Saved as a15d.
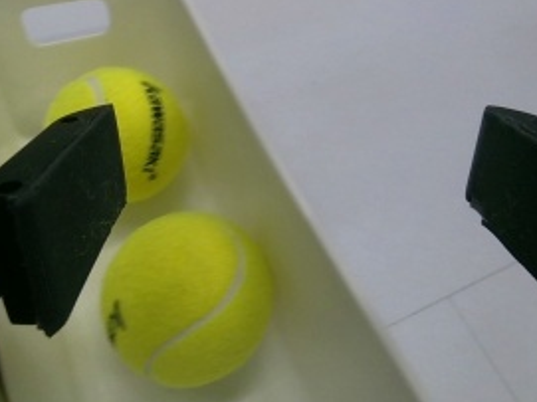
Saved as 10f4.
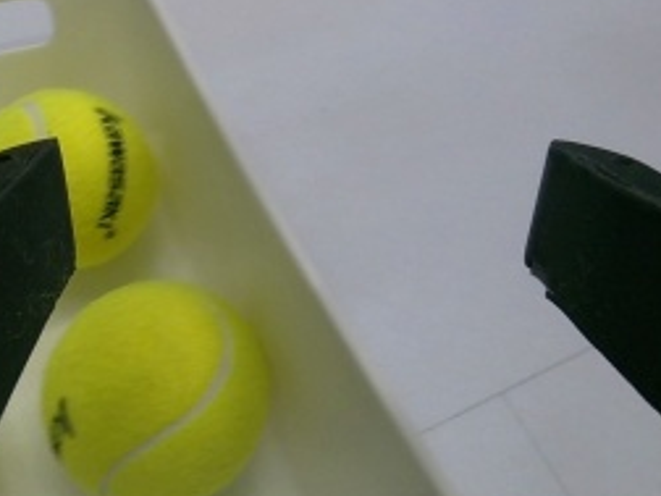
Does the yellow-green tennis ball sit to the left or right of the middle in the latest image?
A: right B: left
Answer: B: left
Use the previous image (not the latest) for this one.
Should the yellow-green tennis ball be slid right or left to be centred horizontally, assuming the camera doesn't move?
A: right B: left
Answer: A: right
